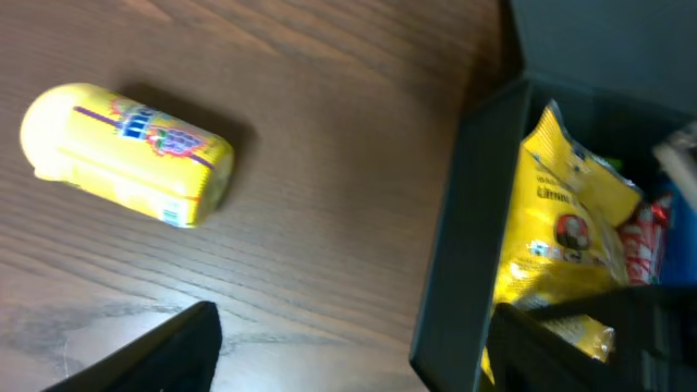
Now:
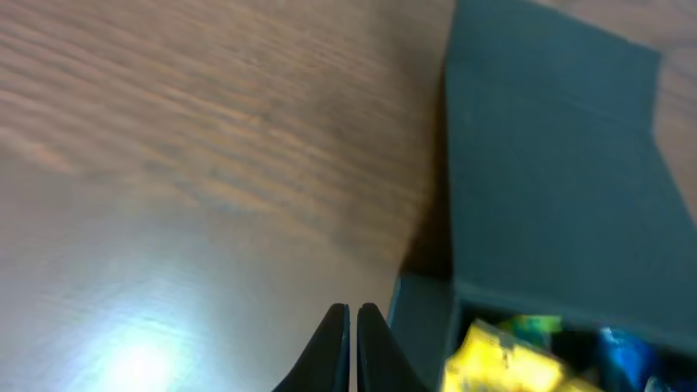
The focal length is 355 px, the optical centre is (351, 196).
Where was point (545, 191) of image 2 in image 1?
[607, 15]
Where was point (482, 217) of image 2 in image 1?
[549, 22]
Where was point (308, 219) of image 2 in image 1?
[373, 65]
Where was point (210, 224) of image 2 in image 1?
[284, 68]
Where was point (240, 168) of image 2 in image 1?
[308, 18]
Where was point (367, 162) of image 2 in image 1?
[426, 15]
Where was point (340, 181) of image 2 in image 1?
[401, 31]
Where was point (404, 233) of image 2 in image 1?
[464, 81]
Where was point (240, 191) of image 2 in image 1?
[309, 39]
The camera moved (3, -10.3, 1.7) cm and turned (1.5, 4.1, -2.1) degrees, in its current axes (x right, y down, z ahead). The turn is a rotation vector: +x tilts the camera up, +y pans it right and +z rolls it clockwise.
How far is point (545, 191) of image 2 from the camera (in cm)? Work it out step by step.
Same point in image 1: (607, 15)
Lens distortion: small
Without the rotation = (607, 15) rotated by (-1.5, -4.1, 2.1) degrees = (573, 43)
Parallax in y = 43 - 191 = -148 px
Pixels from centre = 43 - 196 = -153 px
Depth = (focal length × move down - pixels from centre × move ahead) / parallax = (355 × (-10.3) - (-153) × 1.7) / (-148) = (-3656.5 - (-260.1)) / (-148) = -3396.4 / (-148) = 22.9 cm
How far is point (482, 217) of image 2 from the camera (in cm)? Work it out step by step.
Same point in image 1: (549, 22)
Lens distortion: small
Without the rotation = (549, 22) rotated by (-1.5, -4.1, 2.1) degrees = (521, 46)
Parallax in y = 46 - 217 = -171 px
Pixels from centre = 46 - 196 = -150 px
Depth = (focal length × move down - pixels from centre × move ahead) / parallax = (355 × (-10.3) - (-150) × 1.7) / (-171) = (-3656.5 - (-255)) / (-171) = -3401.5 / (-171) = 19.9 cm
